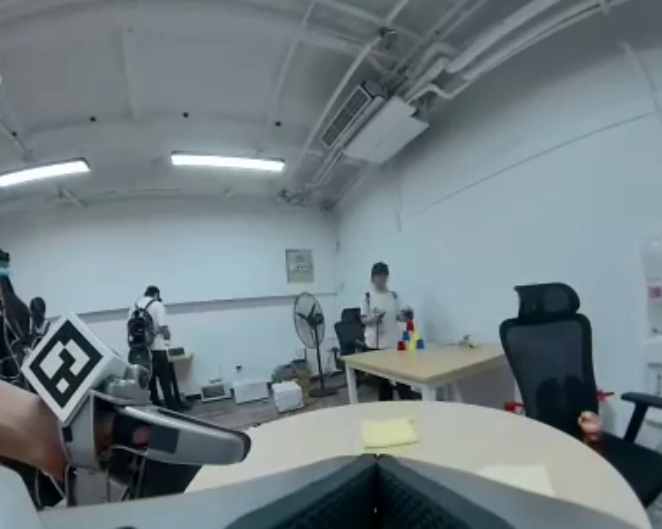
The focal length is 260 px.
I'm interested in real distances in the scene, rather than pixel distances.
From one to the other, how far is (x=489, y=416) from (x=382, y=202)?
10.173ft

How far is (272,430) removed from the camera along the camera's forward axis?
28.42 inches

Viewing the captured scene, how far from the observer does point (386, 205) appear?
3.33m

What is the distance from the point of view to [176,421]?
175 millimetres

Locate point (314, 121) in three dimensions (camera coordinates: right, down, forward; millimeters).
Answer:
(-231, -1723, 3172)

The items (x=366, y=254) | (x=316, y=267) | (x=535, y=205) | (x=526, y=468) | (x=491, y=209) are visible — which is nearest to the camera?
(x=526, y=468)

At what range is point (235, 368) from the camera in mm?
3792

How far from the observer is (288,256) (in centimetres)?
439.4

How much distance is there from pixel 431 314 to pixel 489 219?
1.07m

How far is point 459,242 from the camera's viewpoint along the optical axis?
7.249ft

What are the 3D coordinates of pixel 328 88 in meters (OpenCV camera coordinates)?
(-0.076, -1.855, 2.678)

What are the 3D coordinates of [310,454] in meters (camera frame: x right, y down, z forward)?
(-0.064, 0.453, 0.538)

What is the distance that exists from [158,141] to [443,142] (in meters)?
3.24

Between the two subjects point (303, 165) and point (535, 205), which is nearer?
point (535, 205)

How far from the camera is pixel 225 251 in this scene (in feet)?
13.32

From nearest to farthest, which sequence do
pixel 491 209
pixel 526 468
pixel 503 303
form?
pixel 526 468 → pixel 503 303 → pixel 491 209

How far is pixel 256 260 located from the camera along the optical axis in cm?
421.2

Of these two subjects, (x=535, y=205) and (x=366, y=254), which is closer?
(x=535, y=205)

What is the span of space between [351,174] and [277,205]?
4.289 feet

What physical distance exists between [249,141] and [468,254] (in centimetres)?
294.1

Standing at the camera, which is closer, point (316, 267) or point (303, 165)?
point (303, 165)

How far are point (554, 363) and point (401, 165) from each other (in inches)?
108.41

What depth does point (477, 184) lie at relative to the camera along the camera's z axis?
205.5 cm
